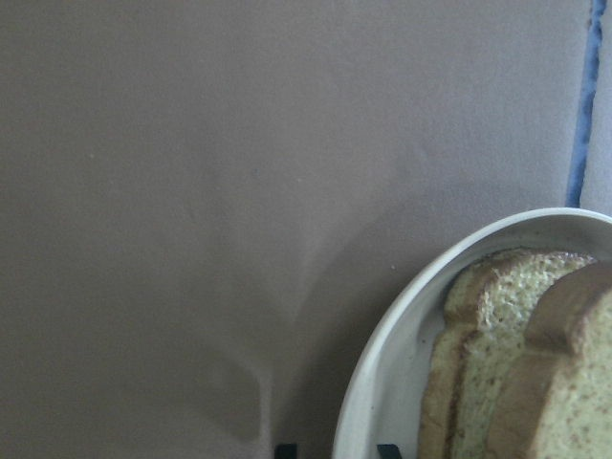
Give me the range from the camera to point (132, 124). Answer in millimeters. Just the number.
147
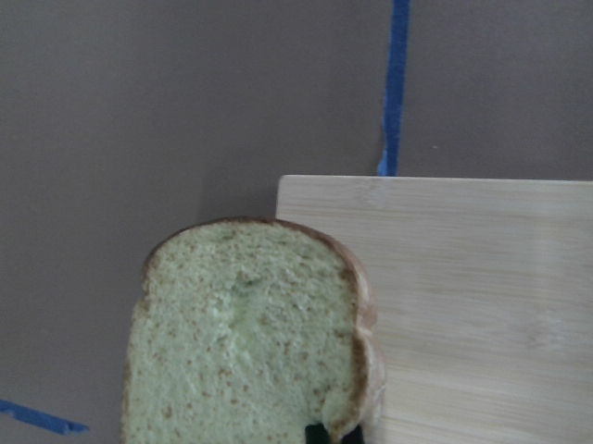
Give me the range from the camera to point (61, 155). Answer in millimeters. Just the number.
310
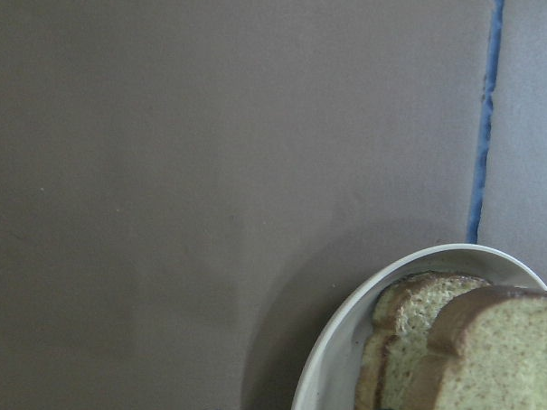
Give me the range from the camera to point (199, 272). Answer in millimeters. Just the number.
203
